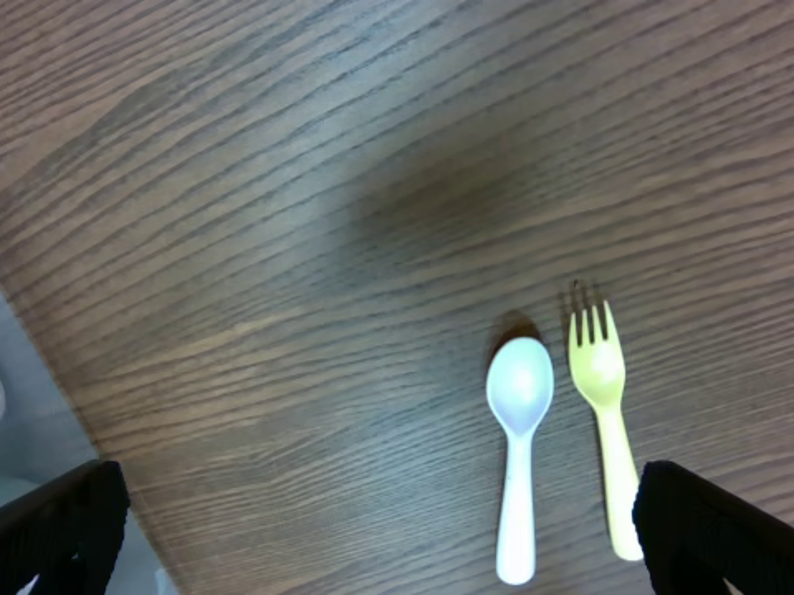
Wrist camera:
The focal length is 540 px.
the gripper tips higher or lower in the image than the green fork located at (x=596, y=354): lower
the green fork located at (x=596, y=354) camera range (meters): 0.257
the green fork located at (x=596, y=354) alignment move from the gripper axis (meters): 0.107 to the right; 0.062 down
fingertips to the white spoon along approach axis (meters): 0.149
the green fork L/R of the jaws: right
